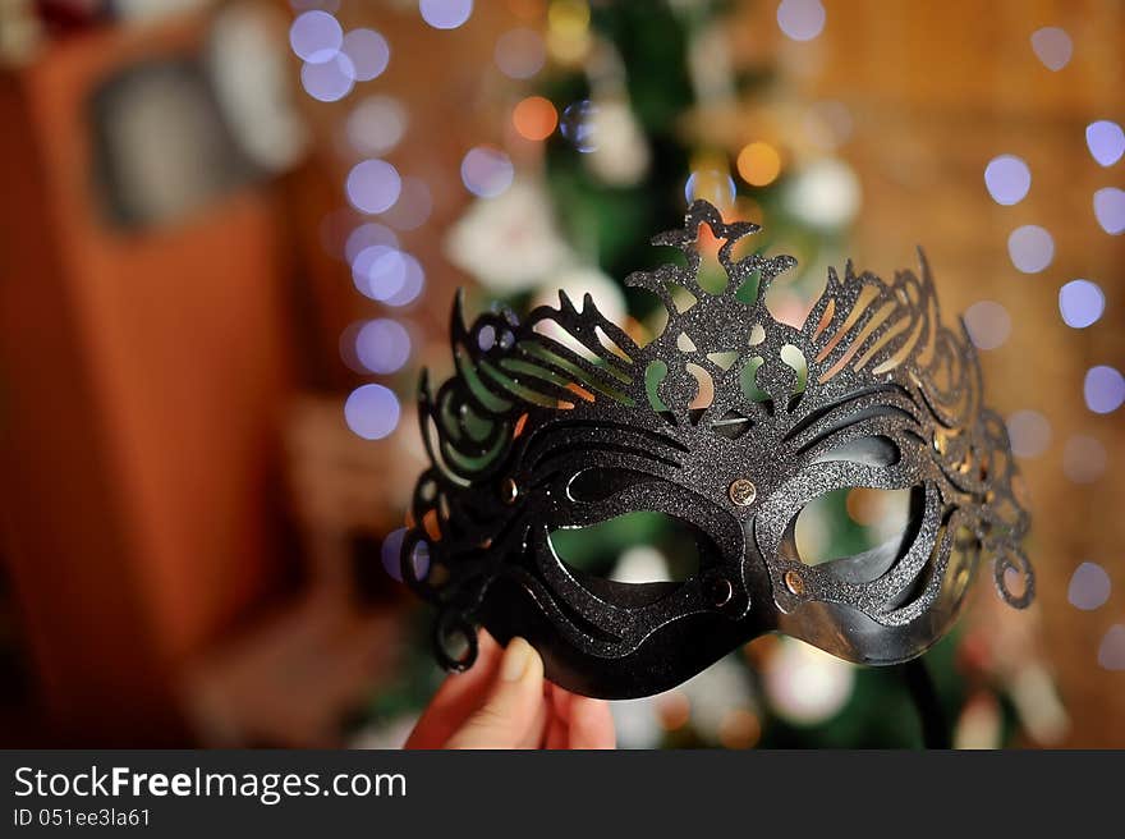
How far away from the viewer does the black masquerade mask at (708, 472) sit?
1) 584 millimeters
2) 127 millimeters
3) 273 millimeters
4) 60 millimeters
1

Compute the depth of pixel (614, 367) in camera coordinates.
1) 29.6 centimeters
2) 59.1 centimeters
2

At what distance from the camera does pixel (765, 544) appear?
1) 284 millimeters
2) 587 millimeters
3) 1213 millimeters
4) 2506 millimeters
2

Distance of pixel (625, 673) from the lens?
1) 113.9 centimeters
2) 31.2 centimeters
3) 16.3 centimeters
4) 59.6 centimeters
4

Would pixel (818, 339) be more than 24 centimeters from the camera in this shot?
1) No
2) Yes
2

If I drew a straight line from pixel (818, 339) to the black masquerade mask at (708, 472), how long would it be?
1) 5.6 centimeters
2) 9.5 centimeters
1

